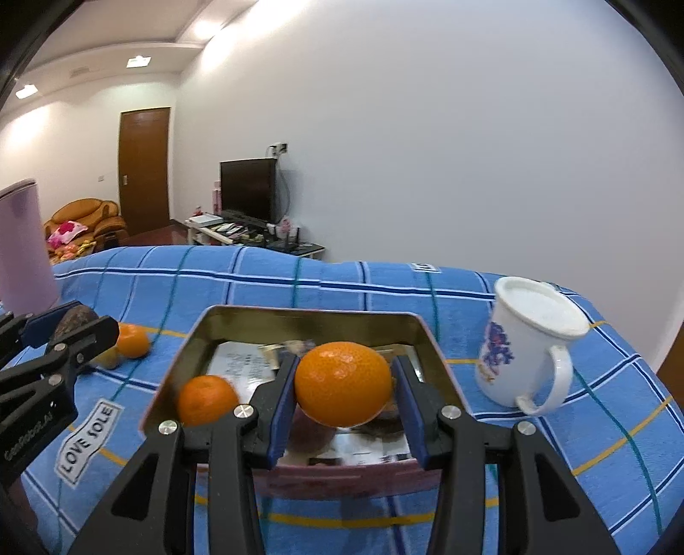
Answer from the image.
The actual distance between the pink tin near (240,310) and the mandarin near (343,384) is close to 6.6 in.
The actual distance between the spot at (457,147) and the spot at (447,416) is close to 46.7 in.
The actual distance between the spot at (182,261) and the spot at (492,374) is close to 14.7 in.
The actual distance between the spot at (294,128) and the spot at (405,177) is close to 34.9 in.
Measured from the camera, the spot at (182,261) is 11.5 in away.
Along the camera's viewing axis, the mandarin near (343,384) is 3.7 in out.
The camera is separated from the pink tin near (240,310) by 9.0 in.
